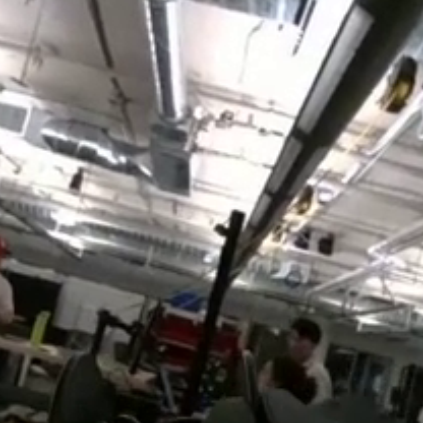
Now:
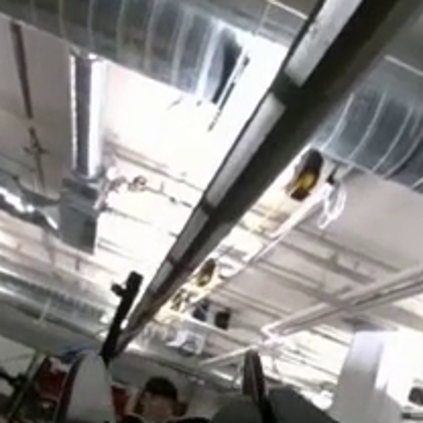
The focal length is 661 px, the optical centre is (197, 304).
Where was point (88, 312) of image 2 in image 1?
[191, 253]
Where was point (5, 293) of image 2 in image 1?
[108, 245]
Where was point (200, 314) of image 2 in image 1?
[302, 242]
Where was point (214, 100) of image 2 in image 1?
[296, 21]
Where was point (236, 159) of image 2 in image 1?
[326, 80]
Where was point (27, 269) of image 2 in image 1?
[126, 219]
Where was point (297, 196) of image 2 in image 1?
[393, 108]
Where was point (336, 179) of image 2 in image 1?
out of view
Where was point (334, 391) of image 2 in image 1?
out of view
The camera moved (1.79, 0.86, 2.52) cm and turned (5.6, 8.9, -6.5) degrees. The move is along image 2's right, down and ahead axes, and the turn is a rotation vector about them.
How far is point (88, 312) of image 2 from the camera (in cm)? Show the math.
In image 1: (191, 253)
Lens distortion: small
Corrected for the turn = (191, 253) rotated by (-5.6, -8.9, 6.5) degrees = (90, 311)
Parallax in x = 90 - 88 = 2 px, too small to triangulate
Estimated depth: about 581.4 cm
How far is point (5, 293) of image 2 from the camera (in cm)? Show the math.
In image 1: (108, 245)
Lens distortion: small
Corrected for the turn = (108, 245) rotated by (-5.6, -8.9, 6.5) degrees = (5, 293)
Parallax in x = 5 - 5 = 0 px, too small to triangulate
Estimated depth: about 573.3 cm
